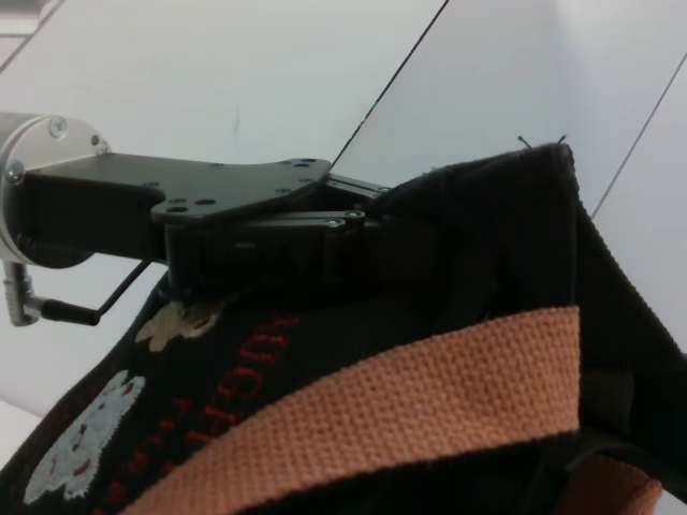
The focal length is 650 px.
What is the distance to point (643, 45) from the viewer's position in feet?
2.531

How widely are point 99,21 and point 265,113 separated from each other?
0.763ft

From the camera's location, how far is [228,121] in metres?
0.824

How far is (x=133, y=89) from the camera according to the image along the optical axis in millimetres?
736

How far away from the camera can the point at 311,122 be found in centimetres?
90.7

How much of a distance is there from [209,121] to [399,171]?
25.3 centimetres

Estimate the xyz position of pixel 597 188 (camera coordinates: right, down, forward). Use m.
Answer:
(0.262, -0.074, 0.697)

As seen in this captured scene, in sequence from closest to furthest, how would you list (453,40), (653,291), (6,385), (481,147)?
1. (653,291)
2. (6,385)
3. (481,147)
4. (453,40)

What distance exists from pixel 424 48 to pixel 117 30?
459 millimetres

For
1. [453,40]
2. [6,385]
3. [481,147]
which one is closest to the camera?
[6,385]

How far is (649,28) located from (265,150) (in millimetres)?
496

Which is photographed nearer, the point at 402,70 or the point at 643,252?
the point at 643,252

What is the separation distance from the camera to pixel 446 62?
0.938 metres

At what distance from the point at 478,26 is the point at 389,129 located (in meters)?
0.201

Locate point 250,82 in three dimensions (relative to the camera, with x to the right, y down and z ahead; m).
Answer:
(-0.128, -0.224, 0.831)

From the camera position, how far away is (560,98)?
0.792 meters

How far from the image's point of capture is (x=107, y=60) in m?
0.709

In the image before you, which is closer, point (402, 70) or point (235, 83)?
point (235, 83)

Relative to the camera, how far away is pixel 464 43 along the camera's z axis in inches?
37.05

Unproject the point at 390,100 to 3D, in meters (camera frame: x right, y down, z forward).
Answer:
(0.058, -0.232, 0.958)

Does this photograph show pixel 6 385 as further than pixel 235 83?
No

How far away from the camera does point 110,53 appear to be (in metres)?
0.709

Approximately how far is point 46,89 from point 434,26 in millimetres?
578
